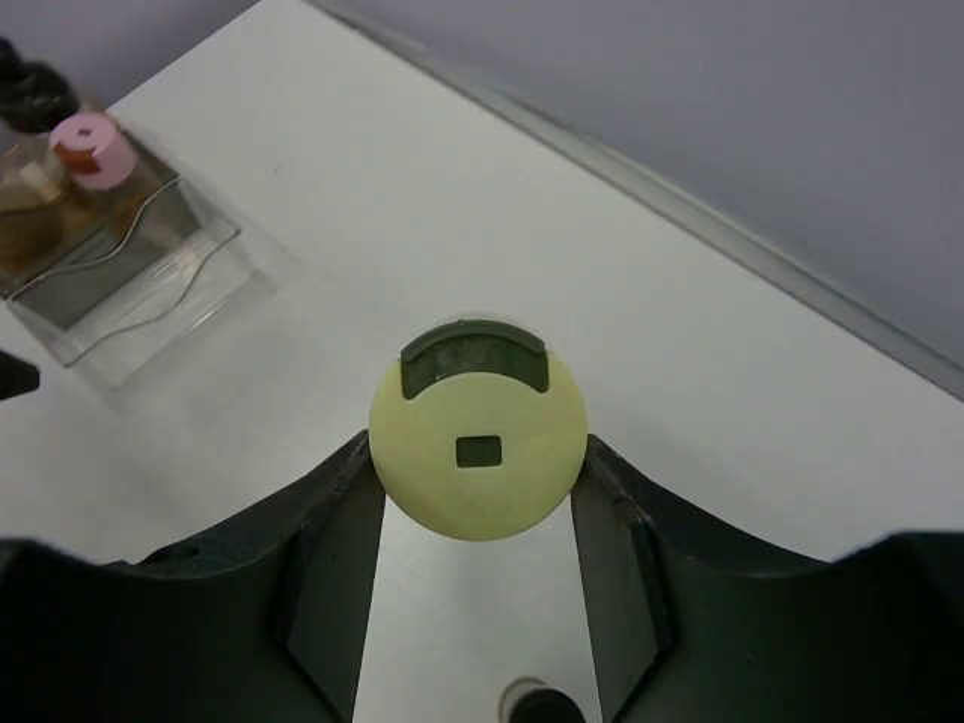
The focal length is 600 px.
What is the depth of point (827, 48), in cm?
39.1
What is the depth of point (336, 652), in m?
0.10
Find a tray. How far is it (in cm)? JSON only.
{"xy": [136, 286], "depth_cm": 50.5}
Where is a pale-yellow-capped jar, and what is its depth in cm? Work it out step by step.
Position in the image: (479, 452)
Endpoints: (402, 354), (555, 508)
Size in pixels = sqrt((555 - 402)**2 + (508 - 354)**2) = 217 px
Real size ~ 4.8 cm
Depth = focal length * real size / size in pixels = 600 * 4.8 / 217 = 13.3 cm
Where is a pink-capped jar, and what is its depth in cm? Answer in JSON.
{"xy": [94, 148], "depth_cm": 42.9}
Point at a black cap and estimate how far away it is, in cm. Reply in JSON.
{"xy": [30, 91], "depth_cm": 44.4}
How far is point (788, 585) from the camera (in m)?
0.04
